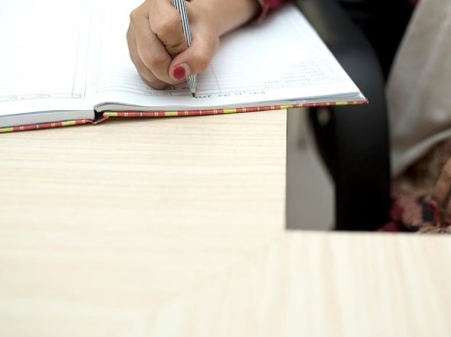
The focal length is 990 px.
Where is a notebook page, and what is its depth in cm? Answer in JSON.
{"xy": [233, 66], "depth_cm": 82.6}
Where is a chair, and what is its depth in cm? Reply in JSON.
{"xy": [366, 59], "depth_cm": 90.5}
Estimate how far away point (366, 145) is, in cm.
89.2
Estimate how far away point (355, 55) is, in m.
0.907
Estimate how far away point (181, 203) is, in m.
0.660
